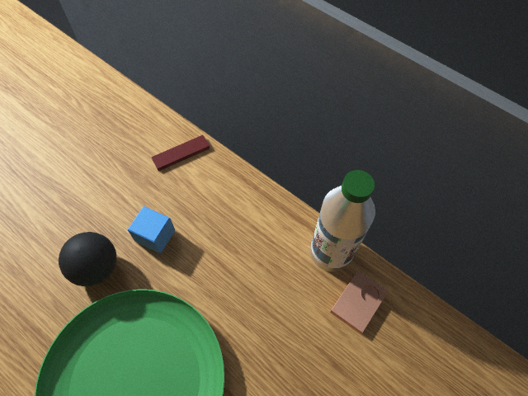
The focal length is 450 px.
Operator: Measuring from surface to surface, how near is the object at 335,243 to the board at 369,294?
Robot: 1.3 cm
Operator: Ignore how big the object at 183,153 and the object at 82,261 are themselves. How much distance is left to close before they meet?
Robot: 12.8 cm
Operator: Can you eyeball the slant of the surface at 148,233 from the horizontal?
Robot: 1°
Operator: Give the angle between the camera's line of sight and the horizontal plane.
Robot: 62°
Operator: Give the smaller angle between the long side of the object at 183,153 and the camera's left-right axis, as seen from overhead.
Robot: 29°
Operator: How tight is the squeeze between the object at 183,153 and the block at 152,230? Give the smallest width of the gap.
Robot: 7.6 cm
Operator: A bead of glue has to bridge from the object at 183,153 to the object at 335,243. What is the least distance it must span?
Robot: 20.7 cm
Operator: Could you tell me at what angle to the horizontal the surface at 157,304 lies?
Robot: 25°
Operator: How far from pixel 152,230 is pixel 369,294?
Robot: 28.4 cm
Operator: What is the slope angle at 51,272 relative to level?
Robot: 0°
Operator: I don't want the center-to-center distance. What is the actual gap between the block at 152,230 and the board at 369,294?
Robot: 22.9 cm
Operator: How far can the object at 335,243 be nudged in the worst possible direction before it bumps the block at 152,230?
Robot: 18.3 cm
